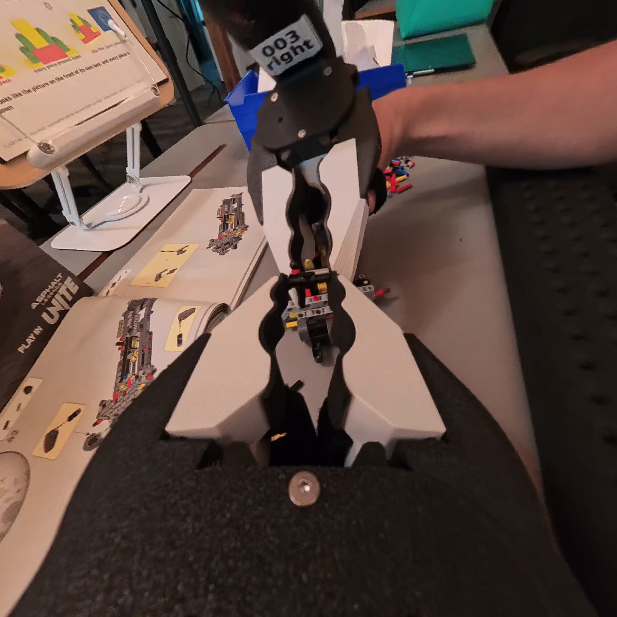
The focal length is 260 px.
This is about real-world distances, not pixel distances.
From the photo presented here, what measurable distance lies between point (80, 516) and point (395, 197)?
387 millimetres

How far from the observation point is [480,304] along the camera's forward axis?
0.226 m

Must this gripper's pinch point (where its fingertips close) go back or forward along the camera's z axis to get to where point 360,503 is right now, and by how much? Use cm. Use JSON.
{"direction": "back", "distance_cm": 10.5}

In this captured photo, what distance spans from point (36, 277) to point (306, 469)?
36.9 cm

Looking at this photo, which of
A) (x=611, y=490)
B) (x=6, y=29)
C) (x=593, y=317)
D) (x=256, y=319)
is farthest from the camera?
(x=6, y=29)

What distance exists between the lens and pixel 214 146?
60.2 centimetres

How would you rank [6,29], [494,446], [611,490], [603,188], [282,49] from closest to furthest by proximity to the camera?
[494,446] → [611,490] → [282,49] → [603,188] → [6,29]

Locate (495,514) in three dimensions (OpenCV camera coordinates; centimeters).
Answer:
(3.6, 4.0, 5.0)

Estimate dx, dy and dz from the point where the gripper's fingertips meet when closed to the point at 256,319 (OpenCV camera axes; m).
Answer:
(-0.020, 0.019, -0.051)

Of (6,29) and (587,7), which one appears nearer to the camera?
(6,29)

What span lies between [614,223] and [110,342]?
1.572 feet

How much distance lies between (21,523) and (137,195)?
1.545 feet

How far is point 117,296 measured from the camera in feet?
0.965

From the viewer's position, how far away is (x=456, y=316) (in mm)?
223

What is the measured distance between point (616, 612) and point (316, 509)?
6.44 inches

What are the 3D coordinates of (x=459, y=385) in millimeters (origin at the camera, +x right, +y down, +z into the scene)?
(44, 22, 76)

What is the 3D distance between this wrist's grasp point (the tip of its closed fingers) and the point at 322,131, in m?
0.100

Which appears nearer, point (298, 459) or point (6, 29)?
point (298, 459)

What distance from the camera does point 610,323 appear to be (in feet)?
0.578

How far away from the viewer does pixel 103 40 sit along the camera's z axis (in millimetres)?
353

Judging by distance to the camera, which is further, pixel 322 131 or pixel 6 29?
pixel 6 29

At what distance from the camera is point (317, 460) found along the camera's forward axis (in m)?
0.167

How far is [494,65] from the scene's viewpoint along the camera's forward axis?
0.610 m

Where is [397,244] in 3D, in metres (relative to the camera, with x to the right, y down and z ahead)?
(0.100, -0.072, 0.290)

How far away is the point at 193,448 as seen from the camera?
6.0 centimetres

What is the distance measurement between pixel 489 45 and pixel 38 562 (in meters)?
1.249

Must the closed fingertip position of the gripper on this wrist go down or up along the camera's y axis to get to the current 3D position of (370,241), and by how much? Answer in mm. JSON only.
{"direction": "up", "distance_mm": 64}
